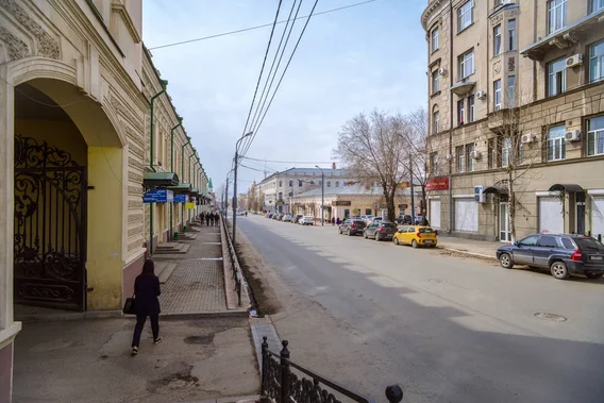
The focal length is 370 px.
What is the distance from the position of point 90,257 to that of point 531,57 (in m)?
23.8

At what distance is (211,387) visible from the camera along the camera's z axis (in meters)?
5.06

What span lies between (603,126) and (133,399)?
21855 mm

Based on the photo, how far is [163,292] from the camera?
10538 mm

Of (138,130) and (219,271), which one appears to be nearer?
(138,130)

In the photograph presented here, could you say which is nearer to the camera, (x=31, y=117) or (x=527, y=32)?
(x=31, y=117)

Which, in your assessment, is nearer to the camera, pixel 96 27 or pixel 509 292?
pixel 96 27

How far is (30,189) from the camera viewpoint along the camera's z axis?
9505mm

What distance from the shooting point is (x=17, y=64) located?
3.89 meters

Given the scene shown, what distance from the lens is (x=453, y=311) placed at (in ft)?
29.3

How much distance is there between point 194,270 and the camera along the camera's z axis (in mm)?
14456

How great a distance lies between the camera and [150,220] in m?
16.6

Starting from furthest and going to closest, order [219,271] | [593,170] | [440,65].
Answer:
[440,65] > [593,170] > [219,271]

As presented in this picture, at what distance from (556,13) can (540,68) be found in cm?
280

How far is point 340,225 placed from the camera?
35.4m

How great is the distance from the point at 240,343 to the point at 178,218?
77.1 ft

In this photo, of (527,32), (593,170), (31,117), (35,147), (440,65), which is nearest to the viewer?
(35,147)

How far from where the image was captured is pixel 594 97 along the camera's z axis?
1791cm

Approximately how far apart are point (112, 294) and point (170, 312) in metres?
1.33

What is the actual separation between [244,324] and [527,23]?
23.5m

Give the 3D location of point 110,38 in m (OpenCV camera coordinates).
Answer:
(-3.66, -3.10, 7.03)

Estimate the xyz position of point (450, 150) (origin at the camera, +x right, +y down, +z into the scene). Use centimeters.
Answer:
(1122, -386, 2835)

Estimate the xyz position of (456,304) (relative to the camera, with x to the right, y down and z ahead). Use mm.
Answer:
(3926, 2620, 9503)
